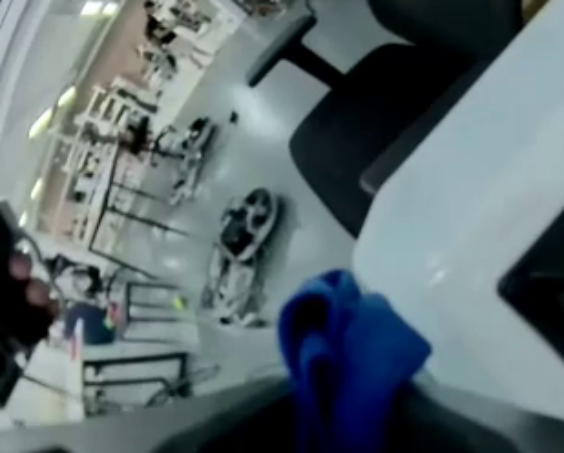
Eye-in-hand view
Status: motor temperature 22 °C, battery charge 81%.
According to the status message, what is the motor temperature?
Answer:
The motor temperature is 22 °C.
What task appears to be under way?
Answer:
Handling a cloth with a gripper
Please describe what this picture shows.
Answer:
The picture shows a tilted view of a workshop or laboratory, with a gripper and blue fabric near a white table, a black chair, and equipment on the floor and on benches behind.
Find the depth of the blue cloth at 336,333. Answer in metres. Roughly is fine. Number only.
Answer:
0.1
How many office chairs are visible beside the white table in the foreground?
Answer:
There is one office chair beside the table.
